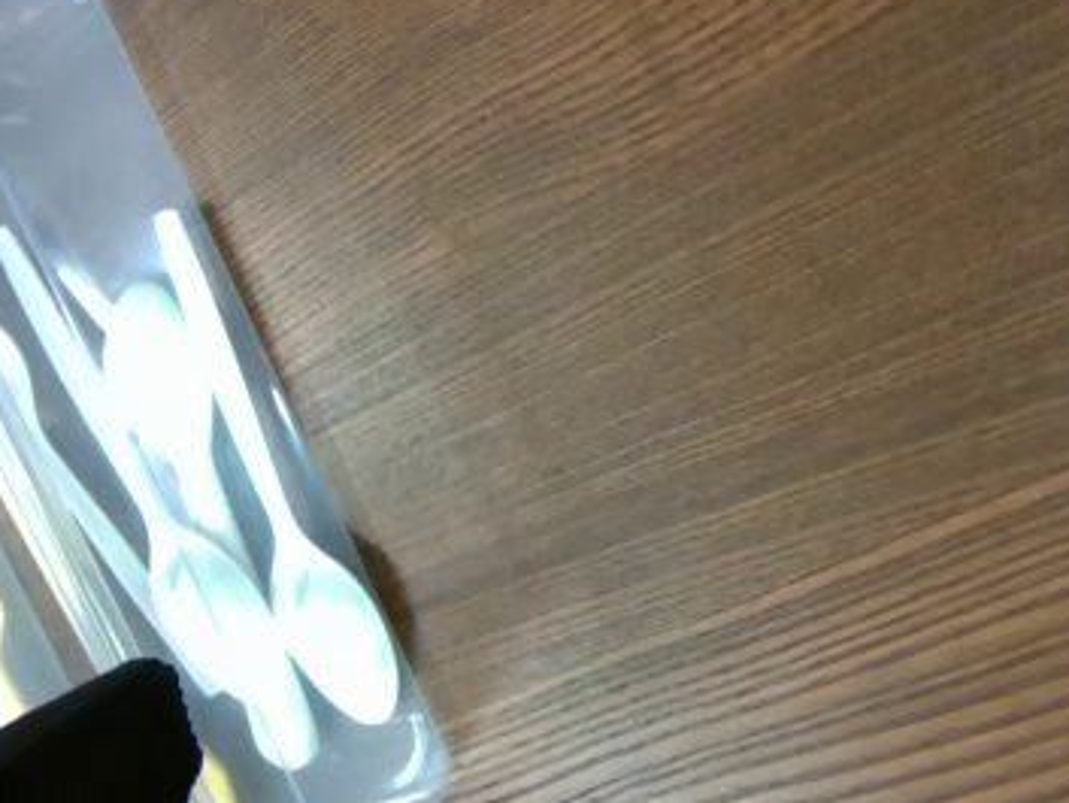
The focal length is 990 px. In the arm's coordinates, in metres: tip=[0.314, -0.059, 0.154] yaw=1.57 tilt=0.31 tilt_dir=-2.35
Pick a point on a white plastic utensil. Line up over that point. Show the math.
White plastic utensil: at (210, 610)
Going straight down, the gripper lands at: (810, 359)
Gap right in the image ≈ -0.188 m
Gap up in the image ≈ -0.094 m
Image right, in the arm's axes = (cos(yaw), sin(yaw)) = (cos(1.57), sin(1.57)) = (0.001, 1.000)
Image up, in the arm's axes = (-sin(yaw), cos(yaw)) = (-1.000, 0.001)
Move = gap right × image right + gap up × image up = -0.188 × (0.001, 1.000) + (-0.094) × (-1.000, 0.001) = (0.094, -0.188) m
New position = tip + move = (0.314, -0.059) + (0.094, -0.188) = (0.408, -0.247) m
Distance to move = √(0.094² + (-0.188)²) = 0.210 m
Lined up before moving (within 0.02 m)? 0.210 ≥ 0.02, so no
